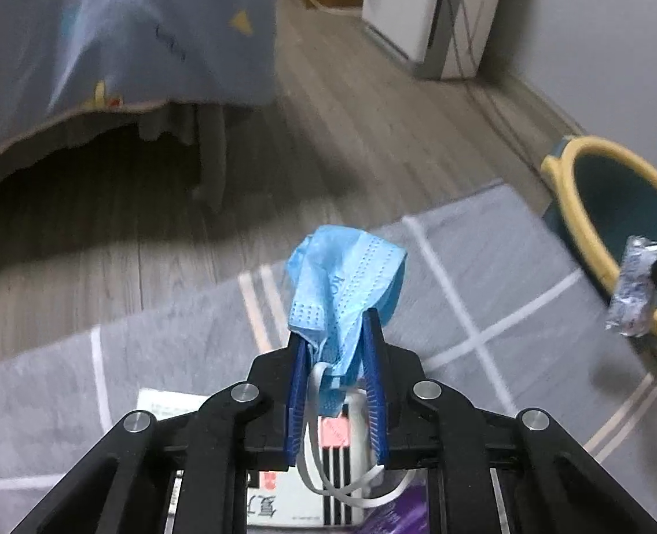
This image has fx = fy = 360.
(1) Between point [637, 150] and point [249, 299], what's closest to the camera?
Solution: Point [249, 299]
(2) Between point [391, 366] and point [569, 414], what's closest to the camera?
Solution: Point [391, 366]
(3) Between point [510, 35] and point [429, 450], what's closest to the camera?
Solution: Point [429, 450]
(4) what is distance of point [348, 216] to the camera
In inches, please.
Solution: About 22.6 in
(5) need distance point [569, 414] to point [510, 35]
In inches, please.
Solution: About 39.5 in
